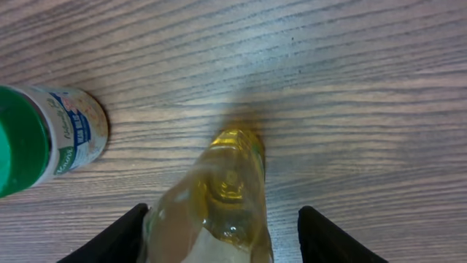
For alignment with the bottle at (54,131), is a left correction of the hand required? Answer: Yes.
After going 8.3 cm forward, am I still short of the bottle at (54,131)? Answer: No.
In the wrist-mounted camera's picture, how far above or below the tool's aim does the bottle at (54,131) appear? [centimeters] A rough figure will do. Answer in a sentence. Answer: The gripper's vertical error to the bottle at (54,131), expressed in its own frame, is 1 cm up.
